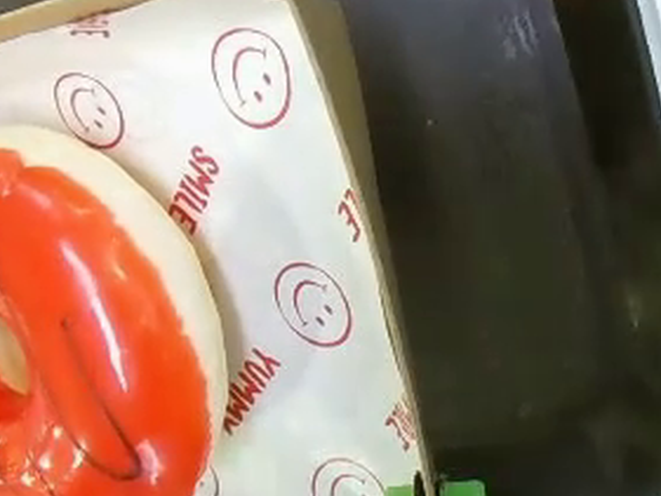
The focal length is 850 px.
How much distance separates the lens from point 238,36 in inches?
5.66

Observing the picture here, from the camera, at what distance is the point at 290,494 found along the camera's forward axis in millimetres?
183

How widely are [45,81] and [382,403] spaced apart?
0.092m

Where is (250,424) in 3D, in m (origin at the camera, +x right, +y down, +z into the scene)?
(-0.017, 0.037, 0.178)

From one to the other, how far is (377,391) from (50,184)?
0.073m

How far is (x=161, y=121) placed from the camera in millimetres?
156

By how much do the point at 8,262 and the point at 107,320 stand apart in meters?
0.021

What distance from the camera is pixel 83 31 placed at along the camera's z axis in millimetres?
154

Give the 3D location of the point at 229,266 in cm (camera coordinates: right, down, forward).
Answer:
(-1.9, 0.4, 16.2)

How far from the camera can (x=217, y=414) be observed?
155 millimetres

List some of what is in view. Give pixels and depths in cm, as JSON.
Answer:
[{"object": "red donut", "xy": [48, 337], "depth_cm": 14.3}]

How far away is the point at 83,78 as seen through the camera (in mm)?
158

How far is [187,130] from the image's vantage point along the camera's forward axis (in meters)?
0.155

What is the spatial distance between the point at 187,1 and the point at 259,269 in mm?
51

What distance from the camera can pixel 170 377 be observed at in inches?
5.71
